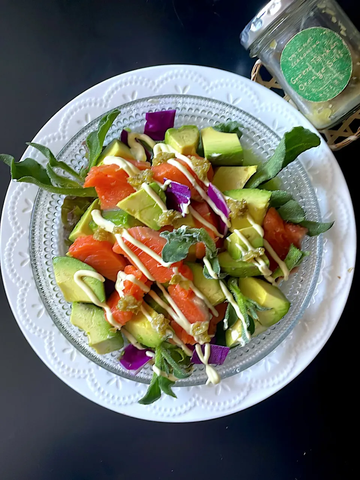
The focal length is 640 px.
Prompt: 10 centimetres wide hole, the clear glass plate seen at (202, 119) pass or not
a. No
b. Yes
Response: a.

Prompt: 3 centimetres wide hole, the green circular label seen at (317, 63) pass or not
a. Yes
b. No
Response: b.

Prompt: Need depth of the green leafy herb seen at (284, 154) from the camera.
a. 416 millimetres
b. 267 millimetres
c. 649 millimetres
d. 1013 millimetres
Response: a.

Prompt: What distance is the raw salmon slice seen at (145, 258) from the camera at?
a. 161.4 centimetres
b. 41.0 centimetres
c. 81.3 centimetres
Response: b.

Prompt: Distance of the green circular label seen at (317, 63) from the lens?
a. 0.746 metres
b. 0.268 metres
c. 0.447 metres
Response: c.

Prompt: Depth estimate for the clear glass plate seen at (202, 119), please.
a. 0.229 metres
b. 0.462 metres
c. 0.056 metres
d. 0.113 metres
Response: b.

